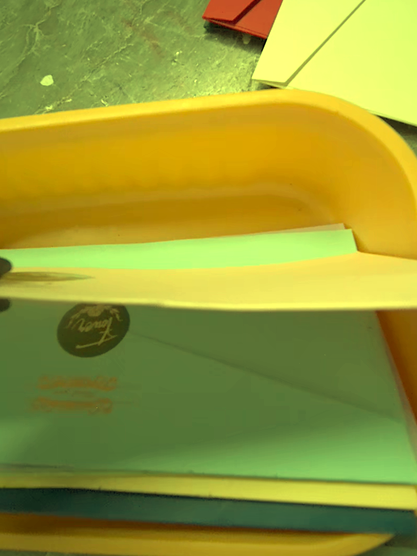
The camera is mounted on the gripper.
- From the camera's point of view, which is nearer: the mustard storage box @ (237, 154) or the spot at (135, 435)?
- The spot at (135, 435), by the look of it.
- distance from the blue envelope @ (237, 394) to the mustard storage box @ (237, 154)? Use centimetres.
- About 10 centimetres, straight-line.
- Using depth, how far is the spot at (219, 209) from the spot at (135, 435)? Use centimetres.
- They're about 12 centimetres apart.
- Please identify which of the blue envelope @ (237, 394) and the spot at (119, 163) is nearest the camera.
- The nearer one is the blue envelope @ (237, 394).
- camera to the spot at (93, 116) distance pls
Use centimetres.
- The spot at (93, 116) sits about 14 centimetres away.
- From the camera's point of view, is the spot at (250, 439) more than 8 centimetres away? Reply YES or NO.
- YES.
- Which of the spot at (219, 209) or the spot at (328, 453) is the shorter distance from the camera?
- The spot at (328, 453).
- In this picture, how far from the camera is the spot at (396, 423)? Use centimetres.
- Looks like 11 centimetres.
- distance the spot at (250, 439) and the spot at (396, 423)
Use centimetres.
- approx 4 centimetres
